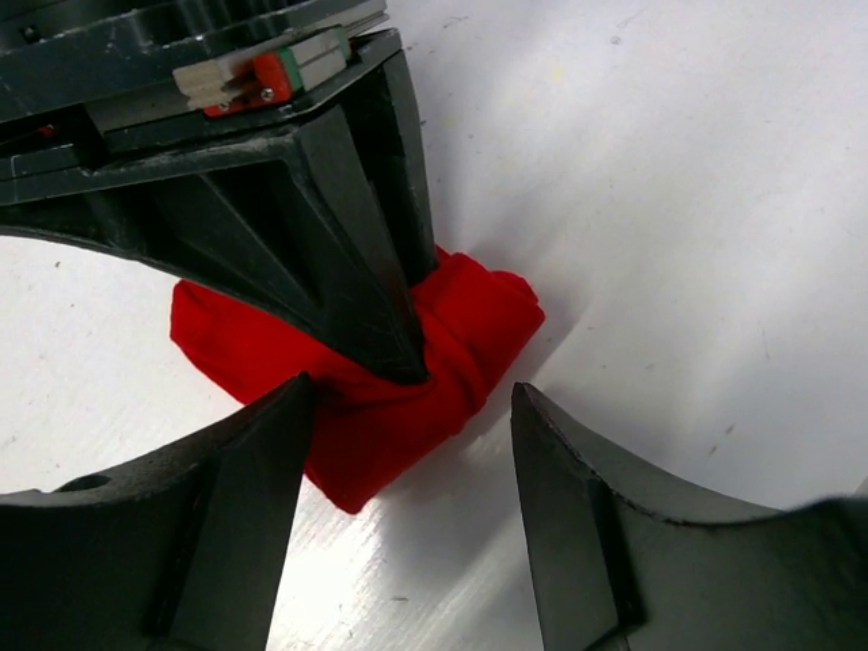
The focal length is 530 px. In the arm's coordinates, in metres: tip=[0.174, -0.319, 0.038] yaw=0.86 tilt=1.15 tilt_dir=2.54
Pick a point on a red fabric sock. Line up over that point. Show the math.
Red fabric sock: at (377, 426)
Spot straight below the gripper: (410, 392)
Gap right in the image ~ -0.011 m
Gap up in the image ~ -0.009 m
Image right, in the arm's axes = (cos(yaw), sin(yaw)) = (cos(0.86), sin(0.86)) = (0.652, 0.758)
Image up, in the arm's axes = (-sin(yaw), cos(yaw)) = (-0.758, 0.652)
Move = gap right * image right + gap up * image up = -0.011 * (0.652, 0.758) + (-0.009) * (-0.758, 0.652) = (0.000, -0.014) m
Goal = tip + move = (0.174, -0.319) + (0.000, -0.014) = (0.174, -0.333) m
Length of the move = sqrt(0.000**2 + (-0.014)**2) = 0.014 m
Lined up before the move (within 0.02 m)? 0.014 < 0.02, so yes
